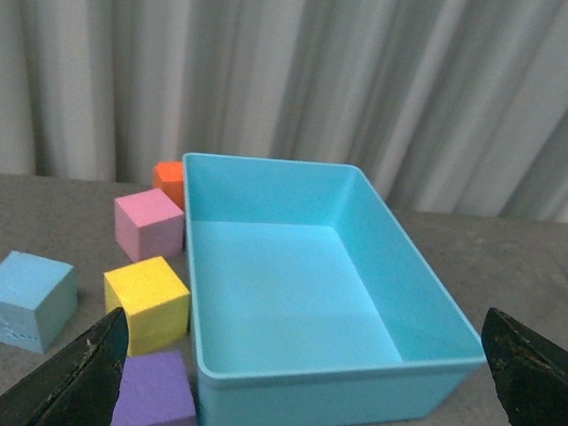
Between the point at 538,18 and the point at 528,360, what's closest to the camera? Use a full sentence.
In the comparison between the point at 538,18 and the point at 528,360, the closer to the camera is the point at 528,360.
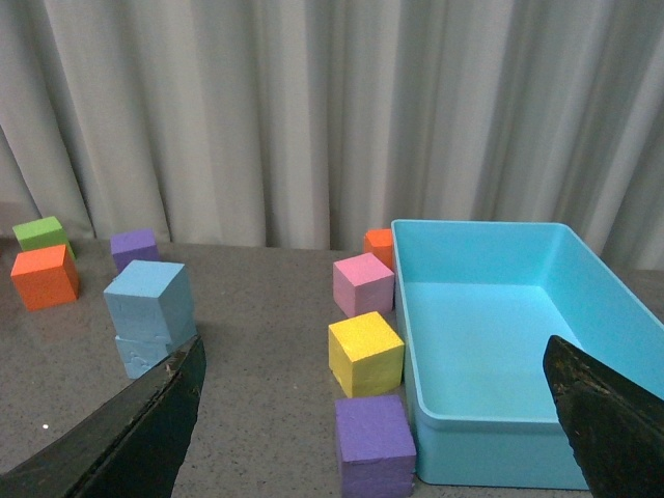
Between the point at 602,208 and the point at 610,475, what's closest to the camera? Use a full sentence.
In the comparison between the point at 602,208 and the point at 610,475, the closer to the camera is the point at 610,475.
